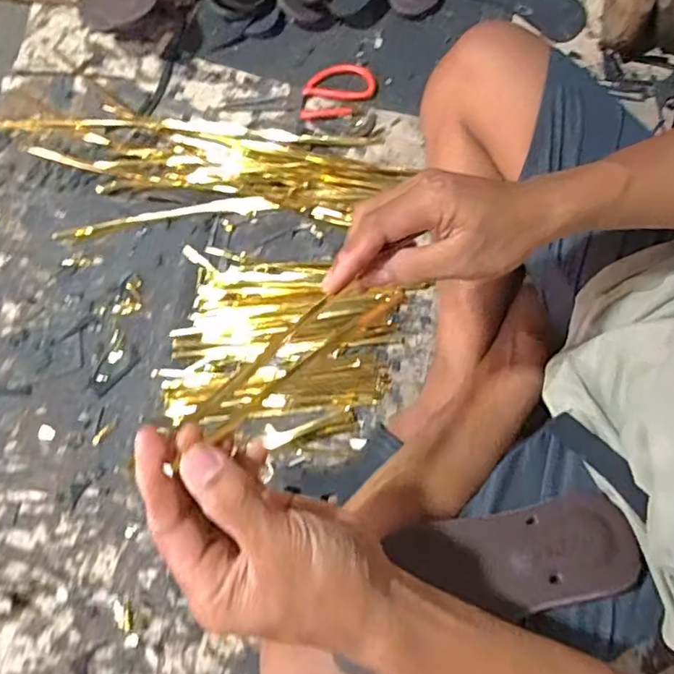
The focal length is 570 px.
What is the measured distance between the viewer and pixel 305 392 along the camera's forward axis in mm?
699

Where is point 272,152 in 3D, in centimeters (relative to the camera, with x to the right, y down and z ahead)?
(-8.2, -23.9, 72.0)

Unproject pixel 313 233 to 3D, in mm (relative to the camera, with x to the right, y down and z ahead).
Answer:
(-28, -133, 717)

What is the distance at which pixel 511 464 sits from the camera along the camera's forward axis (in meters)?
0.499

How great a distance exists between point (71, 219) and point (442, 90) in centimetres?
51.2

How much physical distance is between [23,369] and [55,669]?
0.335m

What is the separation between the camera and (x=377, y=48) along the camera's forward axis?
71.3cm

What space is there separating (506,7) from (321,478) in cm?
63.1

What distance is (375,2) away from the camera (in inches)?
27.30

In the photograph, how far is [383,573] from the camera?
1.034 ft

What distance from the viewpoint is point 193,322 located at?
0.723 meters

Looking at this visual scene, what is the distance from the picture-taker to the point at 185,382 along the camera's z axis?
0.710m

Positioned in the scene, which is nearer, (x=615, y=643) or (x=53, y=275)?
(x=615, y=643)

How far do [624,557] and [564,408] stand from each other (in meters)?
0.121

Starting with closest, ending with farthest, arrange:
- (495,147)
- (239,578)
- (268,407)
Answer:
(239,578) → (495,147) → (268,407)

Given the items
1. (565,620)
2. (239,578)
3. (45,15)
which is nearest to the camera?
(239,578)

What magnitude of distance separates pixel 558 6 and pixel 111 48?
60.7cm

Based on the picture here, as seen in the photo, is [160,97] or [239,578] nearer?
[239,578]

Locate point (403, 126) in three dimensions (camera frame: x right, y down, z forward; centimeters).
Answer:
(8.5, -27.2, 70.1)

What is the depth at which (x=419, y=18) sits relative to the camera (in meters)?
0.705

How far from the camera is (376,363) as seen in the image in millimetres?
693

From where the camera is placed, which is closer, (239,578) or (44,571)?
(239,578)

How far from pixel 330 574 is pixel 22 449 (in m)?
0.590
